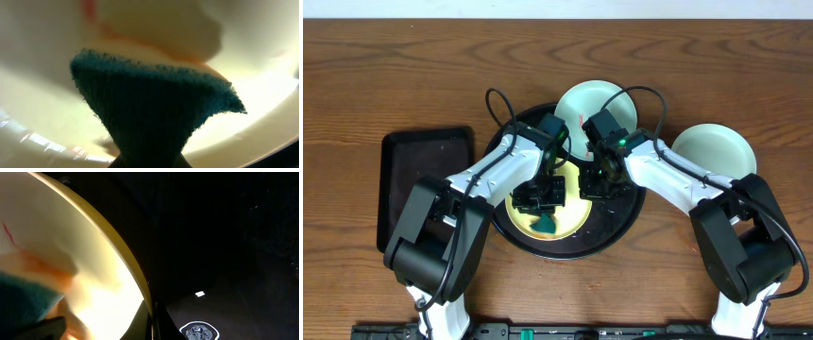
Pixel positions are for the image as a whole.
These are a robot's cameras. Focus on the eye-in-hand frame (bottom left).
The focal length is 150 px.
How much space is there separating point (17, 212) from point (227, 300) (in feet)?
0.482

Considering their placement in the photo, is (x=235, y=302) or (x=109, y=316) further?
(x=109, y=316)

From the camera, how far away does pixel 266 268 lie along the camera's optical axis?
70 millimetres

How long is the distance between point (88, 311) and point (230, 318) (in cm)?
10.5

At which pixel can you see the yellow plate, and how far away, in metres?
(93,265), 0.102 metres

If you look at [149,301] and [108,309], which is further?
[108,309]

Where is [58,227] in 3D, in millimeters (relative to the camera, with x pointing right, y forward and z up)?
(-59, 99, 18)

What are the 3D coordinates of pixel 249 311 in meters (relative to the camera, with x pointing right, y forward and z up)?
(0.056, 0.083, -0.031)

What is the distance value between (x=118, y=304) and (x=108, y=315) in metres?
0.017

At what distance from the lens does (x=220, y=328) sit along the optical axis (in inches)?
3.72

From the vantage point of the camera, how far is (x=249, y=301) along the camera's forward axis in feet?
0.263

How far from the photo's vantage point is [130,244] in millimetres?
90

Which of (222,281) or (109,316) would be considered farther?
(109,316)

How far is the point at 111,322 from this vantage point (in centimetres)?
12.2

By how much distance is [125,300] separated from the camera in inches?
4.20

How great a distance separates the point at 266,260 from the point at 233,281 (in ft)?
0.058

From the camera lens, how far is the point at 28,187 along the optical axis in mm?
92

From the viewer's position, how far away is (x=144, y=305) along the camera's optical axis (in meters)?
0.082
